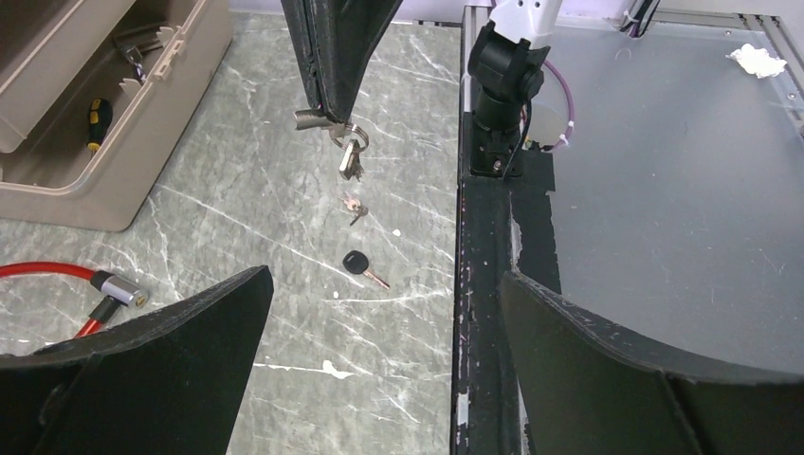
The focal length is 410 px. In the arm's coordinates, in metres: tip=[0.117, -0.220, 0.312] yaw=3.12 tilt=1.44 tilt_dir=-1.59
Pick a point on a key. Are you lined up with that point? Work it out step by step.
Key: at (356, 261)
Spot straight below the gripper: (393, 408)
Offset right in the image ≈ -0.046 m
Offset up in the image ≈ 0.160 m
Image right, in the arm's axes = (cos(yaw), sin(yaw)) = (cos(3.12), sin(3.12)) = (-1.000, 0.022)
Image up, in the arm's axes = (-sin(yaw), cos(yaw)) = (-0.022, -1.000)
Move = offset right × image right + offset up × image up = -0.046 × (-1.000, 0.022) + 0.160 × (-0.022, -1.000) = (0.042, -0.161) m
Goal = tip + move = (0.117, -0.220) + (0.042, -0.161) = (0.159, -0.381) m
Distance to move = √(0.042² + (-0.161)²) = 0.166 m
Lined up (within 0.02 m)? 0.166 ≥ 0.02, so no
